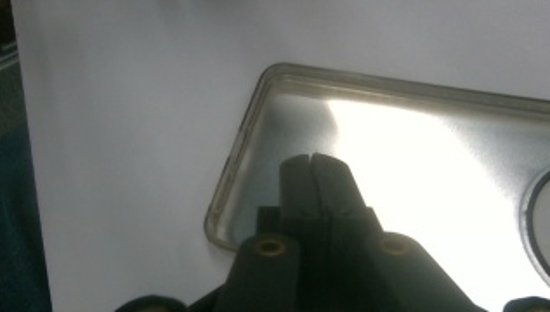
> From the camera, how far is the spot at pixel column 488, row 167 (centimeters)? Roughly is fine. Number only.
13
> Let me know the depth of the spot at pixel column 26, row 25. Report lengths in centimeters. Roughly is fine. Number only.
21
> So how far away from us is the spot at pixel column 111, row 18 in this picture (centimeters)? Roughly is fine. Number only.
20
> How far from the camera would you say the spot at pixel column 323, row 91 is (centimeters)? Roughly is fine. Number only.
16
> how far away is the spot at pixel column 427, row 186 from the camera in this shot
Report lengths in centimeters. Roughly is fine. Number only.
13
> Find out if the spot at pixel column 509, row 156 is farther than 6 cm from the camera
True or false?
True
